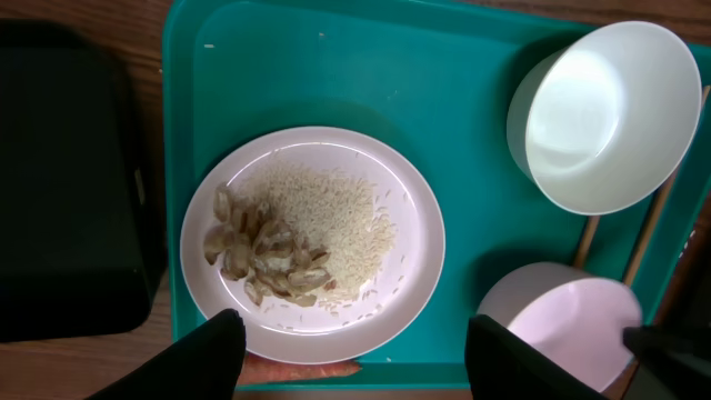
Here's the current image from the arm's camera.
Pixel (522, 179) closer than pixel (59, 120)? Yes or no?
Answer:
No.
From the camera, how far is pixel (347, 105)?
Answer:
9.6 in.
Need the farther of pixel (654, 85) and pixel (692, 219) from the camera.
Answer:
Pixel (692, 219).
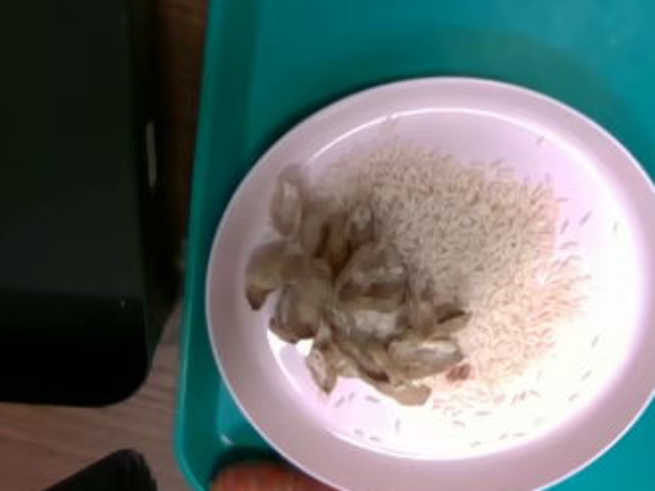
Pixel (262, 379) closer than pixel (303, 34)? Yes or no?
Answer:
No.
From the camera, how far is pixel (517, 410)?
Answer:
10.9 in.
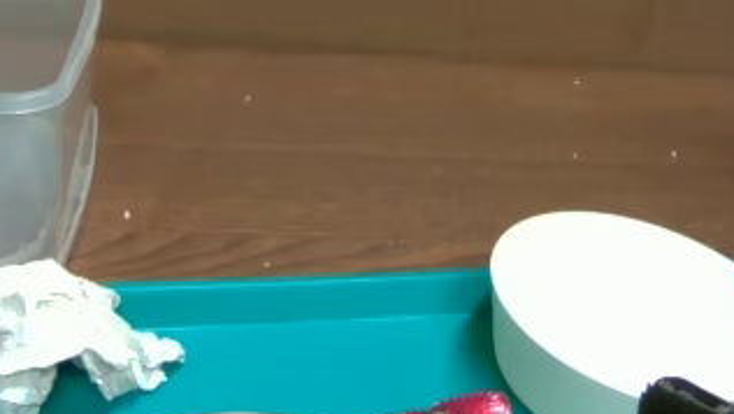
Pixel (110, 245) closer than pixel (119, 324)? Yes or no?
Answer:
No.
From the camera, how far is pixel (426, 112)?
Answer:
21.3 in.
